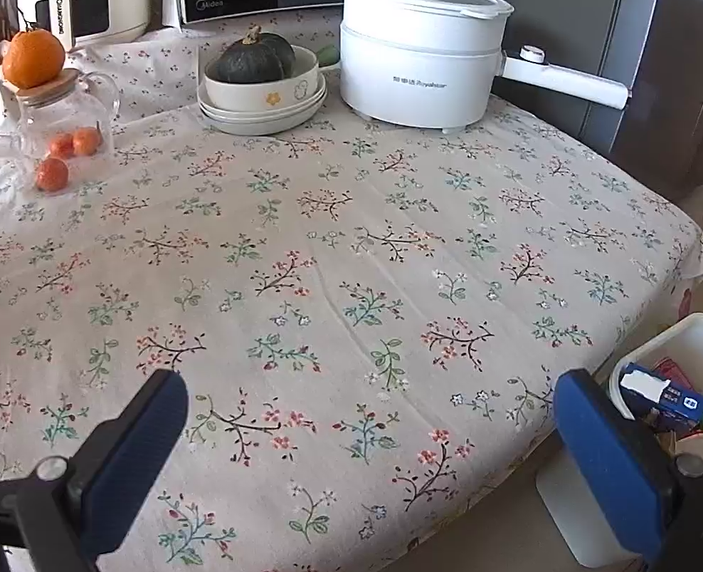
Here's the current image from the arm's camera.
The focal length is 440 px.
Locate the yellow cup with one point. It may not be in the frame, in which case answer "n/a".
n/a
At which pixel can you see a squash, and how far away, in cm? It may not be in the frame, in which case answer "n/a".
[264, 77], 47.9 cm
